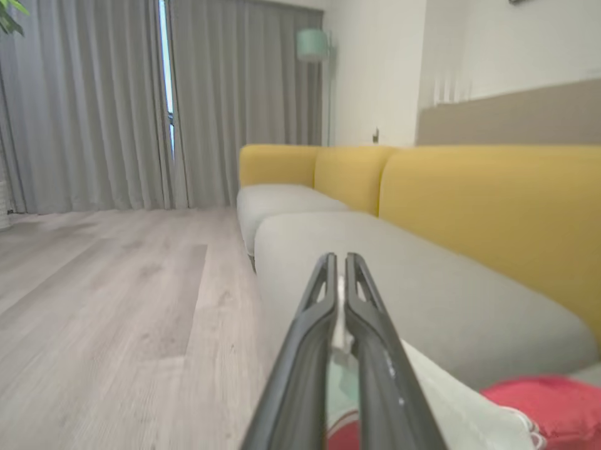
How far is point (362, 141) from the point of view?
2419mm

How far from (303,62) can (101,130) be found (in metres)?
2.084

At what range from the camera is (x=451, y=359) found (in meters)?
0.431

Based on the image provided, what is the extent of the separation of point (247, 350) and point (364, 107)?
1992mm

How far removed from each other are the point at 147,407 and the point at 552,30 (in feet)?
6.376

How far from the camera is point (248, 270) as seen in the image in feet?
5.466

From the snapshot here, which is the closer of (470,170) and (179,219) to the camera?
(470,170)

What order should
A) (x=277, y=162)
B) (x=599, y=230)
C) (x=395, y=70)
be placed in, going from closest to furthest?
(x=599, y=230) < (x=395, y=70) < (x=277, y=162)

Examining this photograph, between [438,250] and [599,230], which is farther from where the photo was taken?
[438,250]

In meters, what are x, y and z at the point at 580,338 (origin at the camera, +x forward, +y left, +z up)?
(0.492, -0.523, -0.213)

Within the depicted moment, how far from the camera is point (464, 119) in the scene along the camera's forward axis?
1324 millimetres

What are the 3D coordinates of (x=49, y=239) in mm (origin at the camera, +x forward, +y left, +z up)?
(2248, 1707, -103)

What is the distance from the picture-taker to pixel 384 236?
0.992 metres

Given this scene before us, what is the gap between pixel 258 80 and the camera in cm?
325.1

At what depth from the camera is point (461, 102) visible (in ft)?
4.407

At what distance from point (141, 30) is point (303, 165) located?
6.431 feet

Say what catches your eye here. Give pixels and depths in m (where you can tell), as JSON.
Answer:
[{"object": "floor lamp", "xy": [312, 44], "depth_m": 2.752}, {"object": "red garment", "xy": [595, 399]}, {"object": "grey seat cushions", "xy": [438, 294], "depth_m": 0.580}]

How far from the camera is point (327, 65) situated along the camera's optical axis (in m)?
3.200
